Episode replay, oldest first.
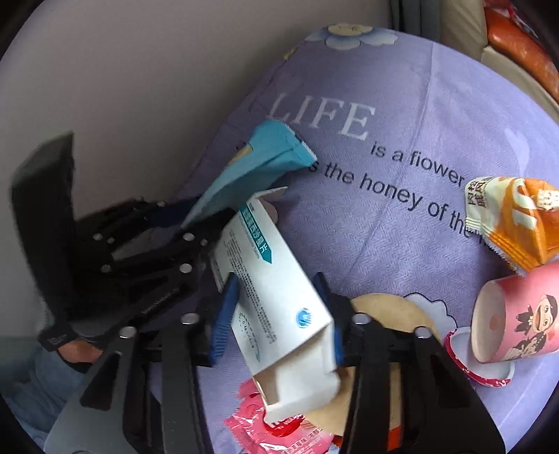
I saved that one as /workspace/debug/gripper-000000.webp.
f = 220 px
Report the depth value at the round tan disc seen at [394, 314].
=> Approximately 10.7 cm.
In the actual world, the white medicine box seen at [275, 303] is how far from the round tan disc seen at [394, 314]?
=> Around 7.3 cm, point to point.
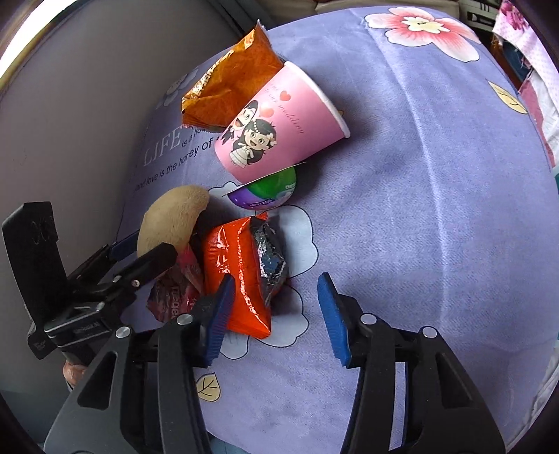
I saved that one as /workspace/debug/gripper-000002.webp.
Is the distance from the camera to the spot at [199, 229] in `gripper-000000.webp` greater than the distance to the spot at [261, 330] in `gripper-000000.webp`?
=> Yes
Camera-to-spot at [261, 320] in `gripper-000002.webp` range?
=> It's 12.3 cm away.
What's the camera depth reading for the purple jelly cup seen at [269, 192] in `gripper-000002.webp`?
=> The camera is 14.4 cm from the purple jelly cup seen at [269, 192] in `gripper-000002.webp`.
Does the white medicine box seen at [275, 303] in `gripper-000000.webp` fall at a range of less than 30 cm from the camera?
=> Yes
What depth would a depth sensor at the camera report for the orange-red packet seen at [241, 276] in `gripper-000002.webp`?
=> Depth: 13.9 cm.
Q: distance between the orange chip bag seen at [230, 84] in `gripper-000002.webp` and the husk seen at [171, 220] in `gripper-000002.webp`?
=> I'd say 12.7 cm.
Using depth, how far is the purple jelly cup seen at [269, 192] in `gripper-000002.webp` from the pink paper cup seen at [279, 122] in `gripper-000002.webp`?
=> About 4.7 cm apart.
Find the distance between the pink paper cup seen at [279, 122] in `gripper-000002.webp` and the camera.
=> Maybe 12.4 cm.
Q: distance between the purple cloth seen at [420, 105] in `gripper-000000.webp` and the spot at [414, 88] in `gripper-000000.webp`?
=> My estimate is 2.3 cm.
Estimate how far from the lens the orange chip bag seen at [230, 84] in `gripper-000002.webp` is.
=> Somewhere near 15.5 cm.
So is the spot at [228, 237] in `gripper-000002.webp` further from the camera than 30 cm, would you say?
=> No
